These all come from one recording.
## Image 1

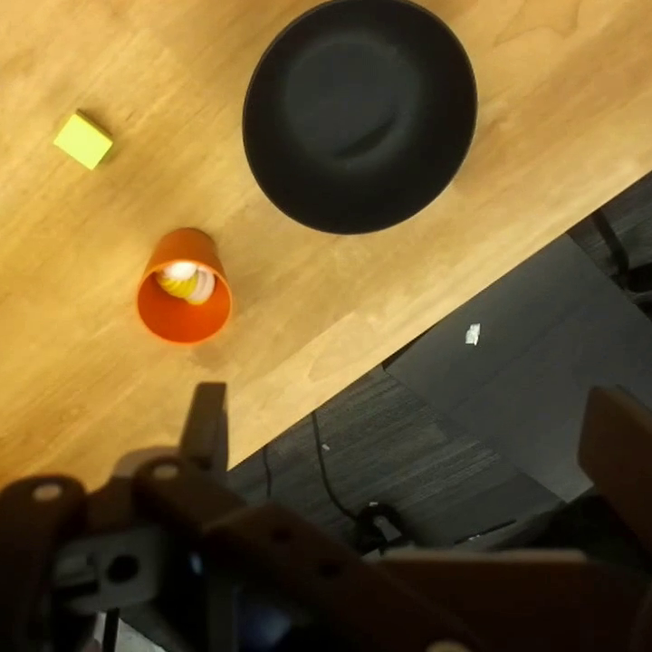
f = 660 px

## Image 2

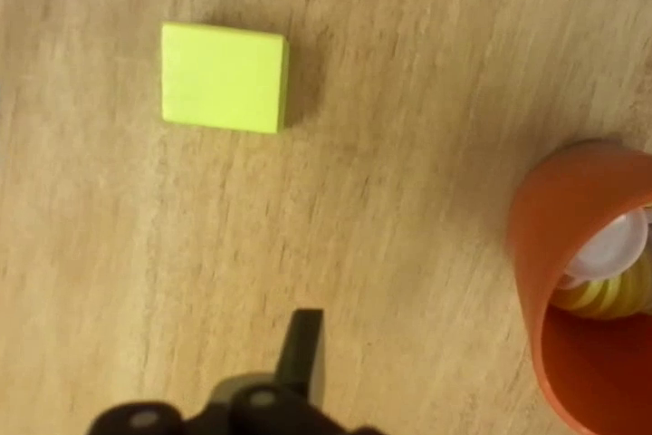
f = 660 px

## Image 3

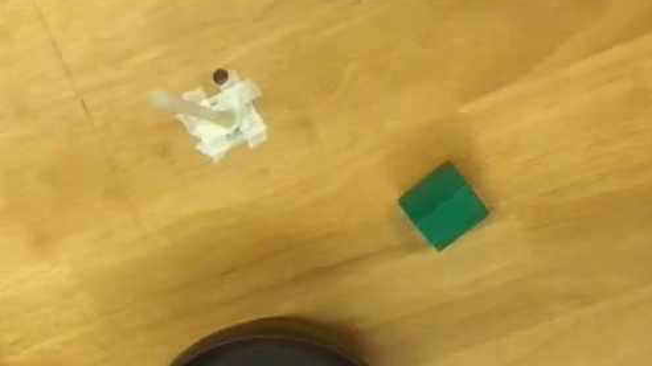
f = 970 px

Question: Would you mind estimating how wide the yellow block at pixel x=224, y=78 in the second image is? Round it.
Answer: 4 centimeters.

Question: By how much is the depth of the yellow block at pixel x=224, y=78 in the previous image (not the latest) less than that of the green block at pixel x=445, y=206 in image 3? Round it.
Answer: 36 centimeters.

